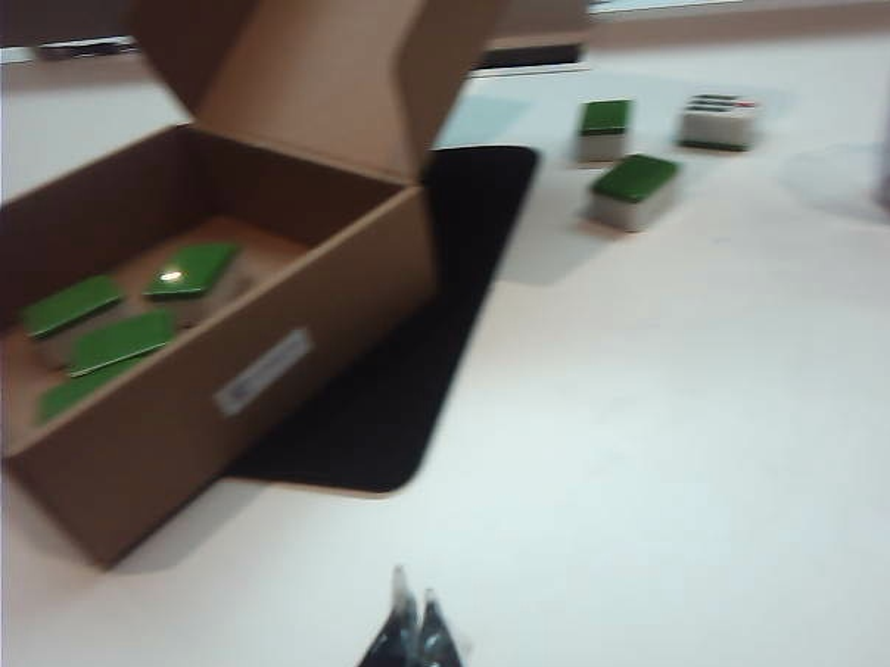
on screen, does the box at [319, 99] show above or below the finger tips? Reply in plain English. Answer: In the 2D image, the box at [319, 99] is above the finger tips.
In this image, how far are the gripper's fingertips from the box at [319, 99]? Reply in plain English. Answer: From the end effector fingertips to the box at [319, 99] it is 13.0 in.
